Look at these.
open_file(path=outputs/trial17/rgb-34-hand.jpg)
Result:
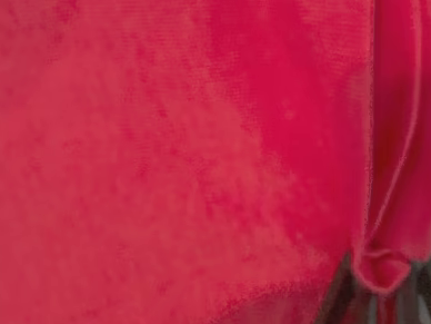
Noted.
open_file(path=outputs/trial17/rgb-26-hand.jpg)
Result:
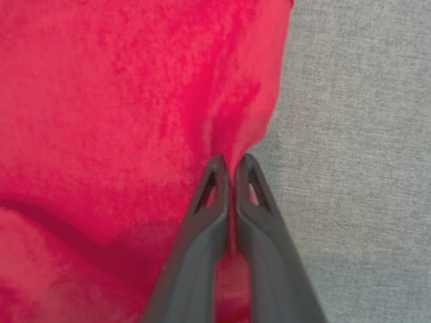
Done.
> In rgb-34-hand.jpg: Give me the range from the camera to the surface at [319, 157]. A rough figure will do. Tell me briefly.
Around 89 mm.
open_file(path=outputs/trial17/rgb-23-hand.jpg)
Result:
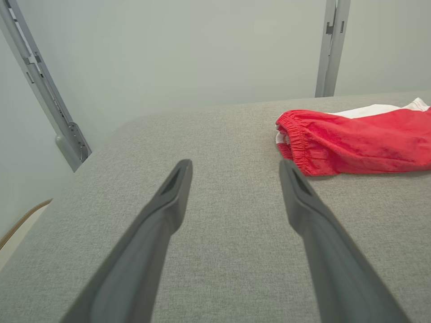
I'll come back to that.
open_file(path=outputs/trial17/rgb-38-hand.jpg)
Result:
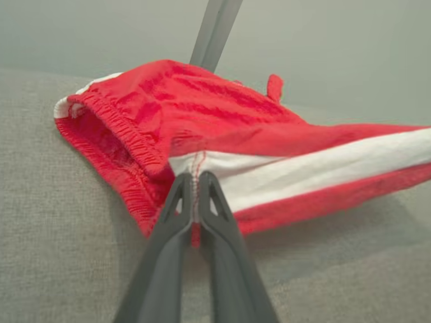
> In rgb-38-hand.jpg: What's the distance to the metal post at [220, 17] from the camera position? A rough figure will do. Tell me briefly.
Approximately 606 mm.
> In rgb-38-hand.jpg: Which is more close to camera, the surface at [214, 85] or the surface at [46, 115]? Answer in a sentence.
The nearer one is the surface at [46, 115].
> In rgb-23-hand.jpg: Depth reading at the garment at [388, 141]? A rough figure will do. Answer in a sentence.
The depth is 254 mm.
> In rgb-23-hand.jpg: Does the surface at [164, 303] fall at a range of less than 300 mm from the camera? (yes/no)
yes
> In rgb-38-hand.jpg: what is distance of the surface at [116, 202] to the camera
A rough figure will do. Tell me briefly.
Approximately 186 mm.
